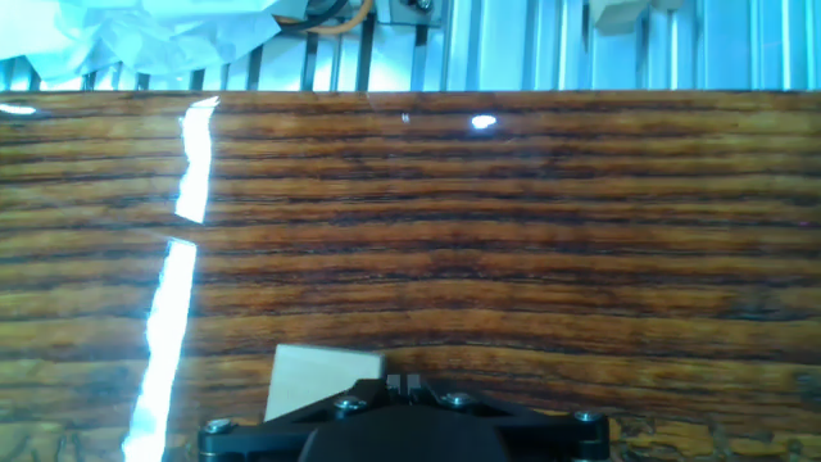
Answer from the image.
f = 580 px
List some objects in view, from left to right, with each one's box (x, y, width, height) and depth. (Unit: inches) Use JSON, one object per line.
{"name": "white plastic bag", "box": [0, 0, 307, 81], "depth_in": 15.7}
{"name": "white block", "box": [266, 345, 118, 76], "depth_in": 12.8}

